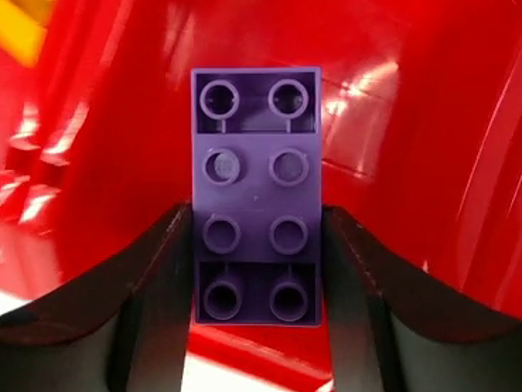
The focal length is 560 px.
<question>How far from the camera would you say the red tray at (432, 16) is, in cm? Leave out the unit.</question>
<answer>21.5</answer>
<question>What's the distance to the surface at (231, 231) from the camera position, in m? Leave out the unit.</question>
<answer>0.137</answer>
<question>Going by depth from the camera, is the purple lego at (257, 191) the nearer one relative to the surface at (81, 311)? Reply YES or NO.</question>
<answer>NO</answer>
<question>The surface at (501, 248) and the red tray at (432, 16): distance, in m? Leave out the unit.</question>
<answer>0.107</answer>
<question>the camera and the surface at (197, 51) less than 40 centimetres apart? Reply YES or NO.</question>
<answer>YES</answer>
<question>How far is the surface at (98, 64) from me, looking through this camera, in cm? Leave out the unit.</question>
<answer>14.5</answer>
